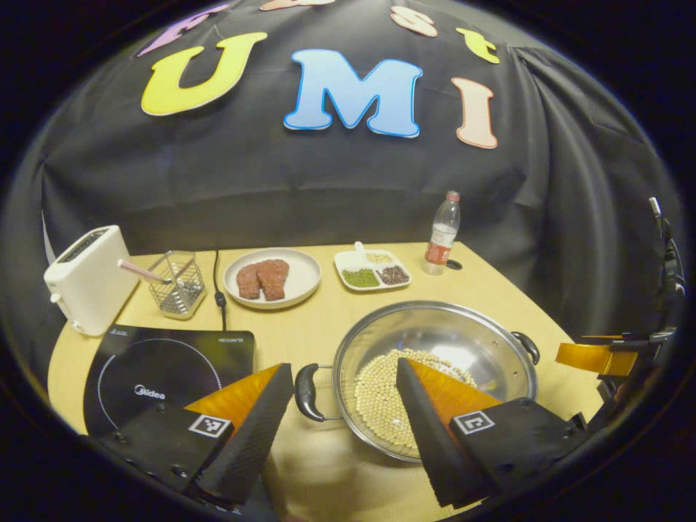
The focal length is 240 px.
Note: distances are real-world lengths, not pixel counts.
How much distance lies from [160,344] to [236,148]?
1.691 feet

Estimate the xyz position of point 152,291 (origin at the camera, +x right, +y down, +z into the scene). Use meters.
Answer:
(-0.385, 0.066, 0.333)

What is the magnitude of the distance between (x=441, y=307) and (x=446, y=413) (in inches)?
10.84

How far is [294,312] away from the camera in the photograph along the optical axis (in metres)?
0.418

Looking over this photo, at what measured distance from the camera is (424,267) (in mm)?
581

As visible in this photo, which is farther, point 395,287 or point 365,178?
point 365,178

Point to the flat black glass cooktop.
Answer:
[164, 362]

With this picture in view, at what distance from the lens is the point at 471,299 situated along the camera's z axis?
0.489 meters

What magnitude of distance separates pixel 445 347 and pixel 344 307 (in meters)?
0.212

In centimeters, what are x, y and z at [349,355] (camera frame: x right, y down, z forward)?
(0.2, 13.3, 26.6)

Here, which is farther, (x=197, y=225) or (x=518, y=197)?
(x=518, y=197)

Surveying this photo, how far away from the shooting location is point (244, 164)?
0.495 meters

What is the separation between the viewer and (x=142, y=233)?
0.486 meters

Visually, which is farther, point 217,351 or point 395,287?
point 395,287

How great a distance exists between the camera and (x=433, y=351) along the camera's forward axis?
32.7 cm

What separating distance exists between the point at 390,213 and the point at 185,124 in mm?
651

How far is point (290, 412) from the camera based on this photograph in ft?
0.766

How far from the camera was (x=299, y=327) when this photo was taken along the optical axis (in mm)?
386
